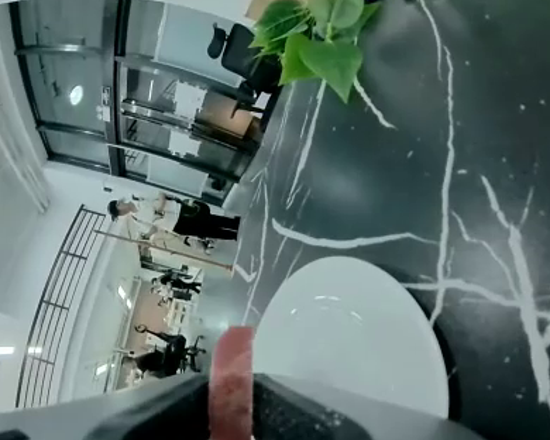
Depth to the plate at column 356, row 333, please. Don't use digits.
Ten centimetres
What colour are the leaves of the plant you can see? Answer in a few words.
Bright green
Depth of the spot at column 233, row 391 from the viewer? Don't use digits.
Seven centimetres
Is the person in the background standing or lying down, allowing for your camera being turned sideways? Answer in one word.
Standing
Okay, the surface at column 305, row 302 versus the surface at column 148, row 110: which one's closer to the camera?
The surface at column 305, row 302
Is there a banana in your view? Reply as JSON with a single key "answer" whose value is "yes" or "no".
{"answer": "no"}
